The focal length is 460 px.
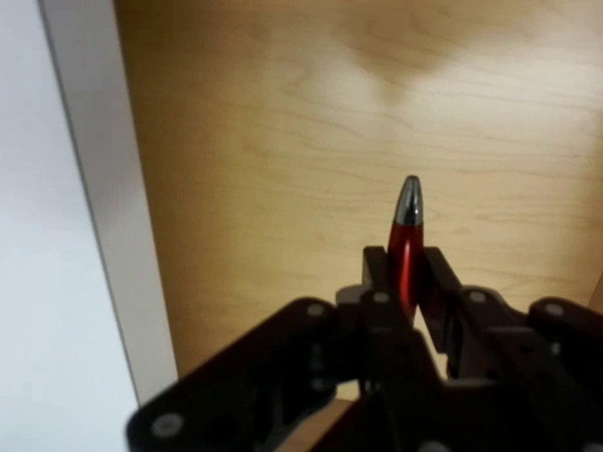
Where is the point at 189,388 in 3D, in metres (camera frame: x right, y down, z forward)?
(-0.022, 0.032, 0.093)

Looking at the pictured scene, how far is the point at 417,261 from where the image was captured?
0.523 feet

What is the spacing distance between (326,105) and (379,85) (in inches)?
1.40

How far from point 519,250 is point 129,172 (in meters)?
0.270

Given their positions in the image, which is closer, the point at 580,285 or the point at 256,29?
the point at 256,29

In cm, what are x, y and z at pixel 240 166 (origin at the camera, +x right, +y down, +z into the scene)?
(-4.3, -4.2, 32.5)

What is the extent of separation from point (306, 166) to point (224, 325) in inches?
6.78

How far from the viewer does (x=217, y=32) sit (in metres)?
0.280

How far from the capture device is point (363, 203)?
1.069ft

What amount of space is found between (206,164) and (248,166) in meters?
0.030

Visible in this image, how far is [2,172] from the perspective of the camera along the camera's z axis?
0.518ft

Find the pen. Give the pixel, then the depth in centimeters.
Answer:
(406,242), 15.7 centimeters

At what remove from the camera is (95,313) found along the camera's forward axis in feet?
0.610

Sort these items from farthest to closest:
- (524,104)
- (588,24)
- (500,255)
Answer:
(500,255) > (524,104) > (588,24)

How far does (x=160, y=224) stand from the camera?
14.20 inches

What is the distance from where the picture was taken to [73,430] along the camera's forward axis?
0.231 metres

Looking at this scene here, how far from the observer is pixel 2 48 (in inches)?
5.35

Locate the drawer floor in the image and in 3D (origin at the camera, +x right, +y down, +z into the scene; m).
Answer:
(287, 162), at (-0.009, -0.043, 0.318)

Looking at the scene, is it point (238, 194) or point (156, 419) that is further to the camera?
point (238, 194)
